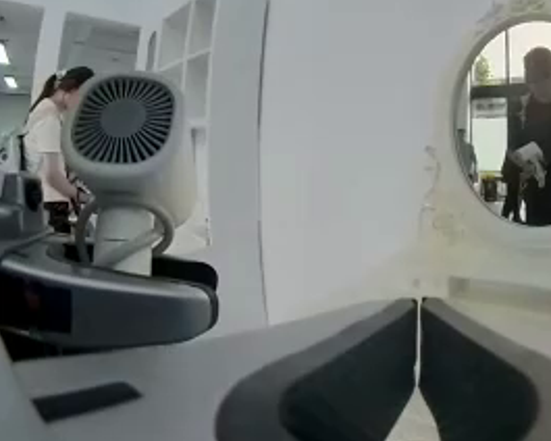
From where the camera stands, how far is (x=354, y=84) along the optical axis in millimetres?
963

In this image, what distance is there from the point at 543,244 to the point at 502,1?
0.65 metres

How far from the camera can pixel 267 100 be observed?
1.38 meters

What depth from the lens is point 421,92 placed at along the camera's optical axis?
0.77 metres

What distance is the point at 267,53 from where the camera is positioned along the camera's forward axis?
1344 mm

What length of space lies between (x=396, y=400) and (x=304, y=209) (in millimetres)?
1166

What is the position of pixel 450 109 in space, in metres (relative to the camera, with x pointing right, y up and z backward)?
(0.442, 0.290, -0.699)

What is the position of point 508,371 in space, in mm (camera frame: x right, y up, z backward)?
(52, -41, -62)

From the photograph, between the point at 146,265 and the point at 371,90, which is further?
the point at 371,90

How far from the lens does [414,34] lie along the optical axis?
74.9 cm

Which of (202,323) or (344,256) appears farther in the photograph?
(344,256)

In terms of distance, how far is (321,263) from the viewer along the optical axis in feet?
4.04

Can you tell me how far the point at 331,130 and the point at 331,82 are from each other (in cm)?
17.4

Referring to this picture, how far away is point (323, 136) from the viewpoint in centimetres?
111.8

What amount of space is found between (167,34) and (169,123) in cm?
187.0

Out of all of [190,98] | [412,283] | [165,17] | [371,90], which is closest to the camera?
[412,283]

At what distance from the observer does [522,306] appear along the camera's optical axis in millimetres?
573

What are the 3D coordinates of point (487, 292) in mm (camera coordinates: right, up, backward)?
(477, -198, -636)

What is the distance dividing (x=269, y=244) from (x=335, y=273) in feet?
1.36

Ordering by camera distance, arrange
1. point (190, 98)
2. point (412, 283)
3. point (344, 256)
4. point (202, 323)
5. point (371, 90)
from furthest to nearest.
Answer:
point (190, 98) > point (344, 256) > point (371, 90) > point (412, 283) > point (202, 323)

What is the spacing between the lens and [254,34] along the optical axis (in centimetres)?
132.8

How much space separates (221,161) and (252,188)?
193 millimetres

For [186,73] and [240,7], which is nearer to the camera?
[240,7]
